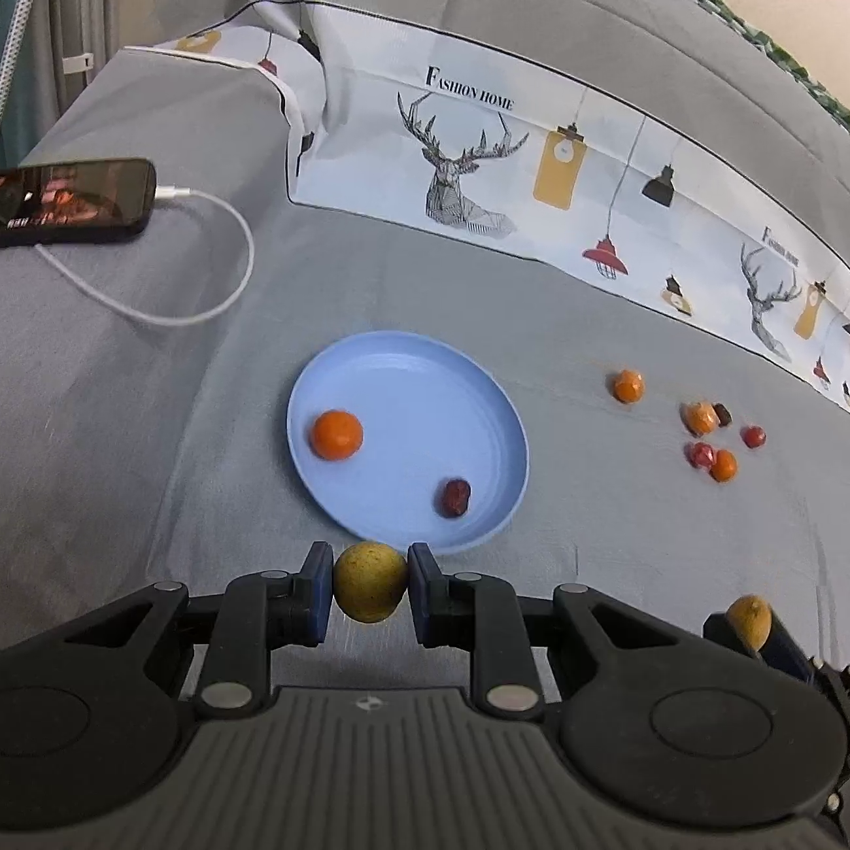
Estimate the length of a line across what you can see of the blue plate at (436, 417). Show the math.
Actual size ≈ 20.1 cm
Edges: (289, 402), (526, 482)
Size in pixels = √((526 − 289)² + (482 − 402)²) = 250 px
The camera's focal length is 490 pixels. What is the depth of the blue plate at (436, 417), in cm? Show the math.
Depth = focal length × actual size ÷ size in pixels = 490 × 20.1 ÷ 250 = 39.4 cm
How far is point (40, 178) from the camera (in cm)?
22.6
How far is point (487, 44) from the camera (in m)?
0.476
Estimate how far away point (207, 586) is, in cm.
30.9
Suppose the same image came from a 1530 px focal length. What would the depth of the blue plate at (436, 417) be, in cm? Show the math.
Depth = focal length × actual size ÷ size in pixels = 1530 × 20.1 ÷ 250 = 123.0 cm
